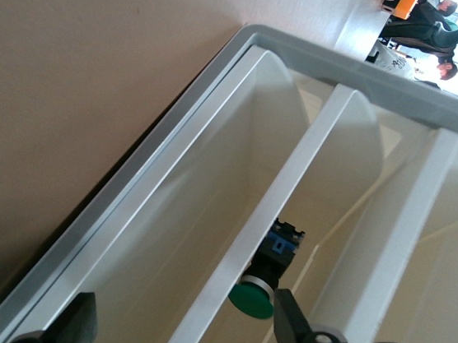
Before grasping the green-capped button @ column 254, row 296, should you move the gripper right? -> Yep.
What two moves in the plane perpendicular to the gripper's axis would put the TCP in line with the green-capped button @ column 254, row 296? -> It's 4.4 centimeters right and 2.5 centimeters down.
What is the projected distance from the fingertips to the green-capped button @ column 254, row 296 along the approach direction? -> That'd be 5.6 centimeters.
